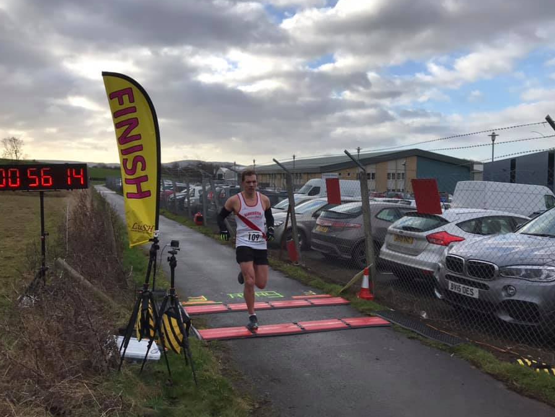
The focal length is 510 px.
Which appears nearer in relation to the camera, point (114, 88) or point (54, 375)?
point (54, 375)

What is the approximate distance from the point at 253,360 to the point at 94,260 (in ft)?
10.9

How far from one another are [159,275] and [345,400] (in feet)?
19.4

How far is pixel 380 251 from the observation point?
28.1 feet

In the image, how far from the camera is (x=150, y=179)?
198 inches

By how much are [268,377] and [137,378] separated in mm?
1209

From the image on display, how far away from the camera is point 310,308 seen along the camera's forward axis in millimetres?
7315

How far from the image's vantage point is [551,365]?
4.85 meters

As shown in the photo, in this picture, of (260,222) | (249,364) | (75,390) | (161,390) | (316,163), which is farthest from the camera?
(316,163)

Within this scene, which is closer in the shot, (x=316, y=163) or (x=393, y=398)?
(x=393, y=398)

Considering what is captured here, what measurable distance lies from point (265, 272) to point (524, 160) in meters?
18.4

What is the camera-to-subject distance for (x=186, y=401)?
395cm

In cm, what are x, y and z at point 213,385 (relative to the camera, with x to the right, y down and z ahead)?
(-53, 148, 426)

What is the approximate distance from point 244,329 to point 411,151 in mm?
30262

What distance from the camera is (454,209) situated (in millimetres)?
8633

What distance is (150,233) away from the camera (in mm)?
5066

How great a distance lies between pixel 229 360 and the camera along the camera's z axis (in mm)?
5136

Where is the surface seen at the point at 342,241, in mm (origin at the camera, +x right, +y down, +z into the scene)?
(1287, 662, 10048)

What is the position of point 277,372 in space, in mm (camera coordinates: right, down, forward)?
(0, 1554, 4819)

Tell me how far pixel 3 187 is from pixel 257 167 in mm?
44359

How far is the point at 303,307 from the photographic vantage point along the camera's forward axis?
7.34 m

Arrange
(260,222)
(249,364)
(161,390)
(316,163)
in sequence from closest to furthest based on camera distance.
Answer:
(161,390) < (249,364) < (260,222) < (316,163)
